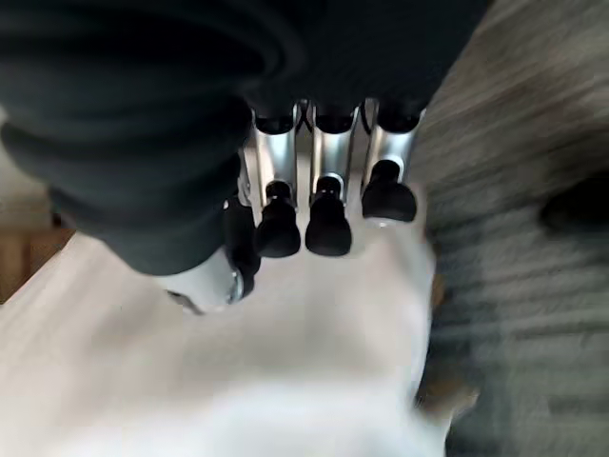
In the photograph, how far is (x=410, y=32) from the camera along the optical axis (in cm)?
6.2

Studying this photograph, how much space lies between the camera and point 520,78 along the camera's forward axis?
49.3 cm

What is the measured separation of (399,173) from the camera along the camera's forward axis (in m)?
0.12

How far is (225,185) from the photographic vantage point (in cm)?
6.5

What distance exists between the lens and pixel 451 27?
6.3 centimetres

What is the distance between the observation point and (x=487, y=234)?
541 mm

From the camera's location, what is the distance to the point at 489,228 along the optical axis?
539mm

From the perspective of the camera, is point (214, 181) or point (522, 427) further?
point (522, 427)

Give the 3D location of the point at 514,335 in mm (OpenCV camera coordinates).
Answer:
(396, 159, 532)

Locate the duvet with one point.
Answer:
(237, 382)

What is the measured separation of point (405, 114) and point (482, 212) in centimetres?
54.2

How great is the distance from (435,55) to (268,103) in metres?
0.04

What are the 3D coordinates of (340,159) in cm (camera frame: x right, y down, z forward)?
(2.1, -3.6, 12.7)

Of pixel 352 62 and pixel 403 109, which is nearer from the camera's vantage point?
pixel 352 62

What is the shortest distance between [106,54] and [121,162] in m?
0.02

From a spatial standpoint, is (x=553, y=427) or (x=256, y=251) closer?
(x=256, y=251)

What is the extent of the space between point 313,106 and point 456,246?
553 mm

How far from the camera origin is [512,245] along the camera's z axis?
523 millimetres
